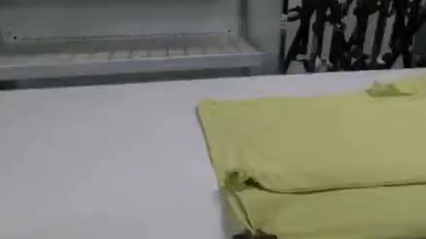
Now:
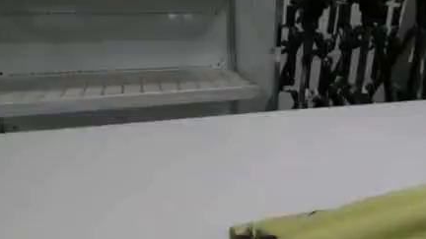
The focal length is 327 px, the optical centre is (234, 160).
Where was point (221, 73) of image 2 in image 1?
[231, 40]
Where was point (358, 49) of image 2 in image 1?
[376, 16]
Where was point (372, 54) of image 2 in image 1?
[391, 21]
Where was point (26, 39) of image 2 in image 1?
[38, 4]
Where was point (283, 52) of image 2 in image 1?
[293, 19]
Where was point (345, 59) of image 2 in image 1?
[362, 27]
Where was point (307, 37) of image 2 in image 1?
[320, 3]
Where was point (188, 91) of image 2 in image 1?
[195, 57]
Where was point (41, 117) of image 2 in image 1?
[56, 82]
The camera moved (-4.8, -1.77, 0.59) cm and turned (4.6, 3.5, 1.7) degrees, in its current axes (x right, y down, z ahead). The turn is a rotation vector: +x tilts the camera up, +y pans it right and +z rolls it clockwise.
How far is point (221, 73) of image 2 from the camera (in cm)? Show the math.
In image 1: (231, 40)
Lens distortion: small
Corrected for the turn = (231, 40) rotated by (-4.6, -3.5, -1.7) degrees = (208, 69)
Disparity in x = 208 - 221 = -13 px
Pixels from centre = 208 - 234 = -26 px
Depth = (focal length * move right - pixels from centre * move ahead) / disparity = (327 * (-4.8) - (-26) * 0.59) / (-13) = (-1569.6 - (-15.34)) / (-13) = -1554.26 / (-13) = 119.6 cm
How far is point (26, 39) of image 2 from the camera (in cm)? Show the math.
In image 1: (38, 4)
Lens distortion: small
Corrected for the turn = (38, 4) rotated by (-4.6, -3.5, -1.7) degrees = (13, 36)
Disparity in x = 13 - 26 = -13 px
Pixels from centre = 13 - 234 = -221 px
Depth = (focal length * move right - pixels from centre * move ahead) / disparity = (327 * (-4.8) - (-221) * 0.59) / (-13) = (-1569.6 - (-130.39)) / (-13) = -1439.21 / (-13) = 110.7 cm
